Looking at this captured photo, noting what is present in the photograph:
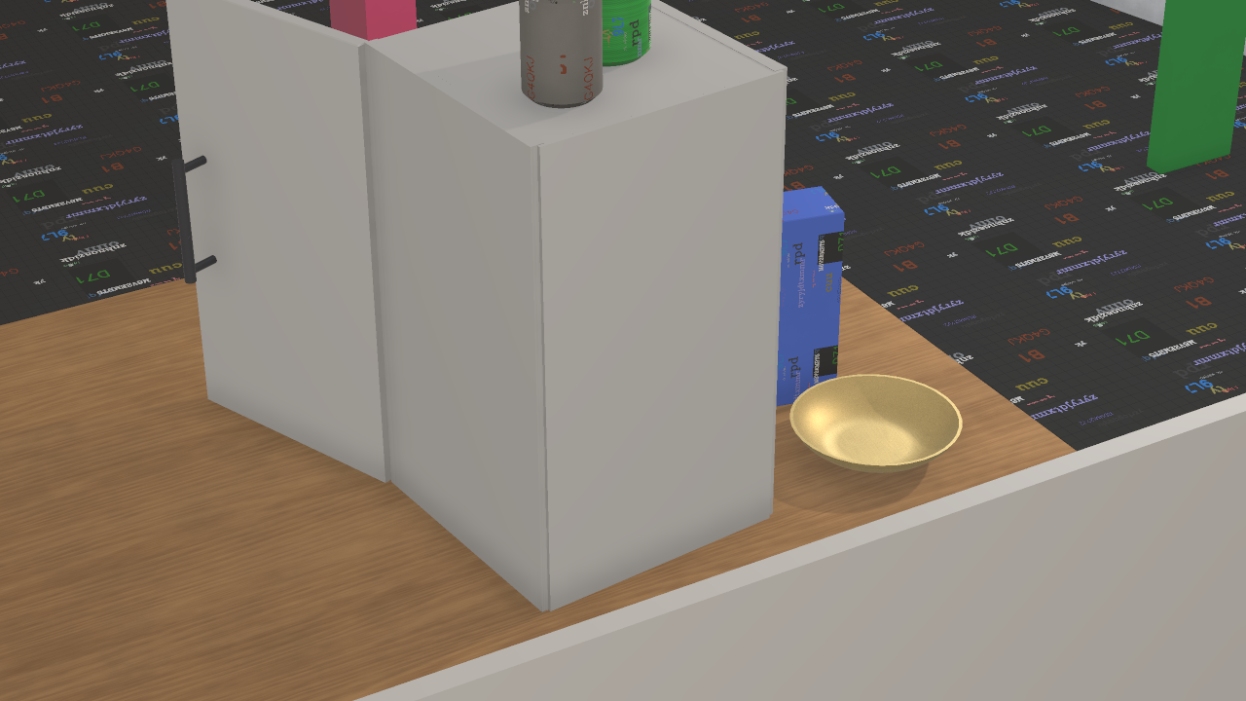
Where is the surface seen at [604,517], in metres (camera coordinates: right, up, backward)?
(-0.015, -0.140, -2.055)

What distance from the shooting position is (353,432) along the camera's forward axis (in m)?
2.23

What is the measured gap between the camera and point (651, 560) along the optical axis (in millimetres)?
2112

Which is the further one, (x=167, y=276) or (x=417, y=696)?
(x=167, y=276)

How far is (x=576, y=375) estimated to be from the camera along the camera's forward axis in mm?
1966

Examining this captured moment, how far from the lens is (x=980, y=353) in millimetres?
4018

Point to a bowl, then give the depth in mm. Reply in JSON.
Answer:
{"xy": [875, 423], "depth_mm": 2309}

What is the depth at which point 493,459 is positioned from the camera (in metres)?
2.05

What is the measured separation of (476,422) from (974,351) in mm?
2090

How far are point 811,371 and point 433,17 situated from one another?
3.06m

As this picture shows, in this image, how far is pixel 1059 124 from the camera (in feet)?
15.66

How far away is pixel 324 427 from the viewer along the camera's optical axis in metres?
2.25

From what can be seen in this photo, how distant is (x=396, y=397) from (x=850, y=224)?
2341 mm

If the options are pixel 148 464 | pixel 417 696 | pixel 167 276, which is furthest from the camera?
pixel 167 276

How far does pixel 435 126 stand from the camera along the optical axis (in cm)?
195.6

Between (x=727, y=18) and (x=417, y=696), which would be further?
(x=727, y=18)

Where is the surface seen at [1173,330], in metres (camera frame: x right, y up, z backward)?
(0.917, 0.033, -4.082)

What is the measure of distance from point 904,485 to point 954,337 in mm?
1868
